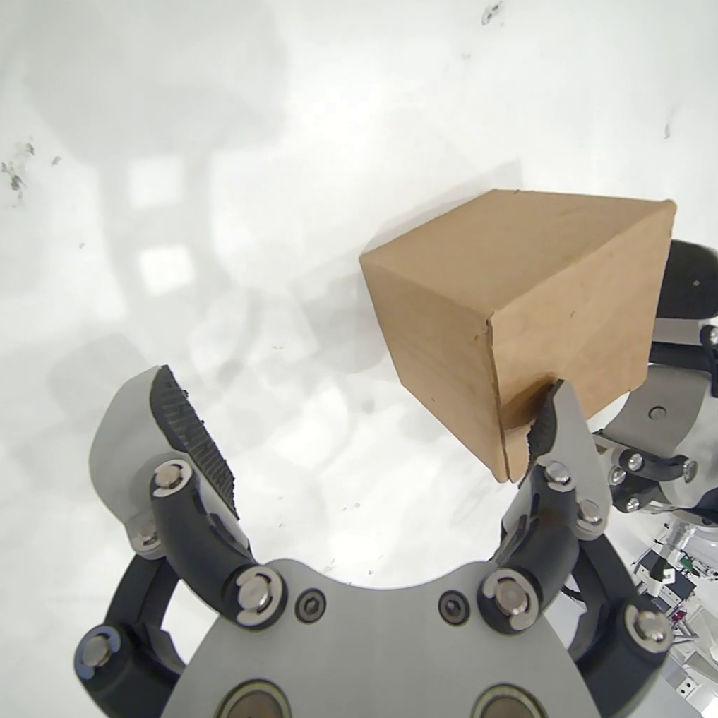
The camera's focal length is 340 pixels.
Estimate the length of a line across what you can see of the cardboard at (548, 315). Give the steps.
Real size ≈ 10.8 cm
Edges: (488, 193), (596, 412)
Size in pixels = √((596 - 488)² + (412 - 193)²) = 244 px
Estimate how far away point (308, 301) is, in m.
0.147
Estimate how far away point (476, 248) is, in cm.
11.8
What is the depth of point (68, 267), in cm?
10.3
